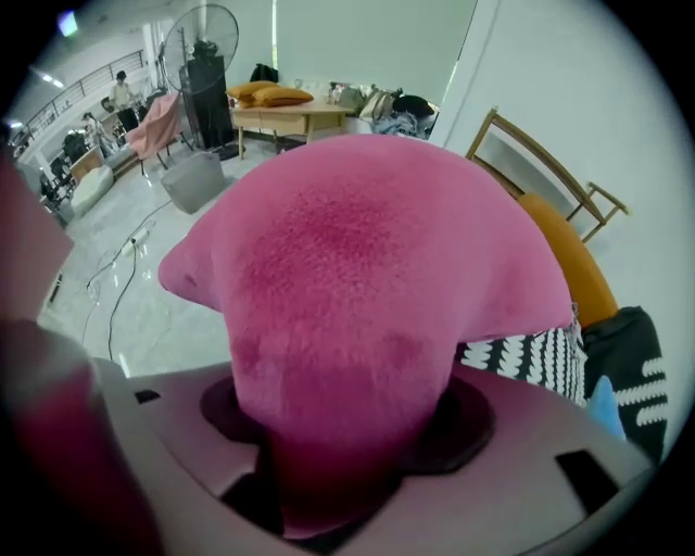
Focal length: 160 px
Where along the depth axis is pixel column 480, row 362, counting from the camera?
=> 8.2 inches
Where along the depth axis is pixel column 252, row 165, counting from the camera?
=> 44.3 inches
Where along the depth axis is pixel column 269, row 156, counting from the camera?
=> 48.5 inches
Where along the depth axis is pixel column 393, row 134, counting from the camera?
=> 33.7 inches
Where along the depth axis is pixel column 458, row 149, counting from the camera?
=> 28.4 inches
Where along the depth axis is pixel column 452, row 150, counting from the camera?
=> 29.5 inches
